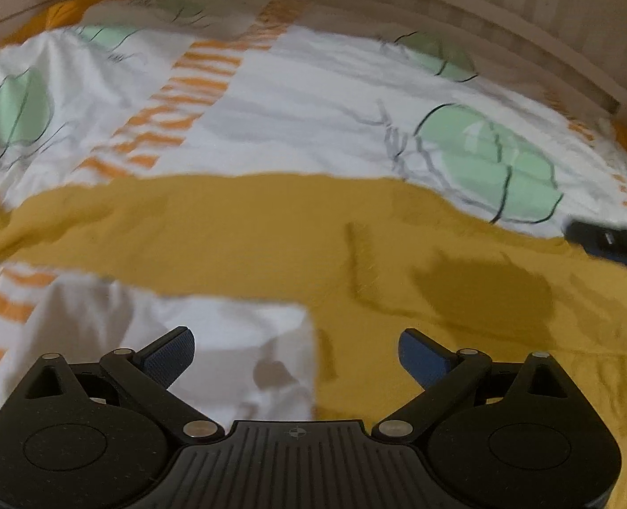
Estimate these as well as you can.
how far away is the pale headboard @ (501, 9) from the camera in this shot
1: 72 cm
2: 48 cm
1
Work out how far the patterned bedsheet @ (301, 106) is from the camera's viewpoint.
1: 40 cm
2: 21 cm
1
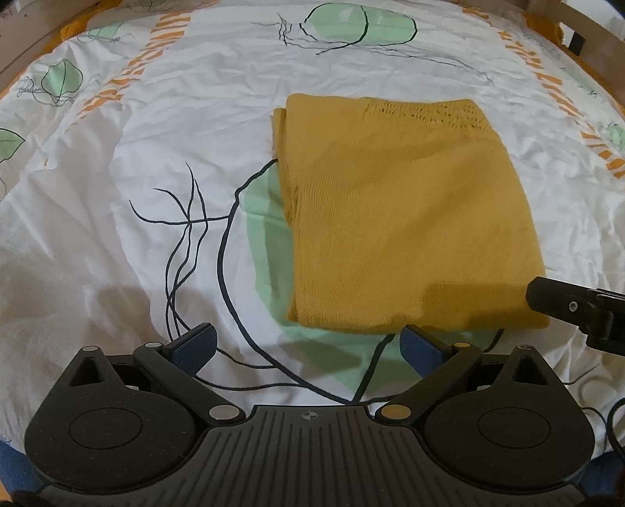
how far away is the spot at pixel (363, 211) from the camera in this shot
1: 32 cm
2: 100 cm
3: 18 cm
4: 56 cm
3
Work out how far the spot at pixel (244, 464) is from the camera's viewpoint.
1: 4 cm
2: 8 cm
3: 15 cm
1
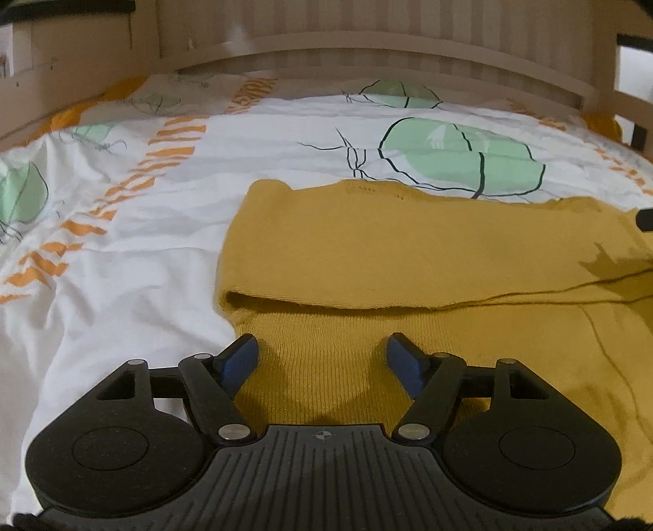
how far away is the white duvet @ (135, 262) from the camera in this shot
1: 8 cm
2: 18 cm
3: 39 cm
4: 85 cm
2
Work out how far the beige wooden headboard @ (367, 45) is from the camera's viewpoint.
1: 83 cm
2: 53 cm
3: 33 cm
4: 21 cm
1
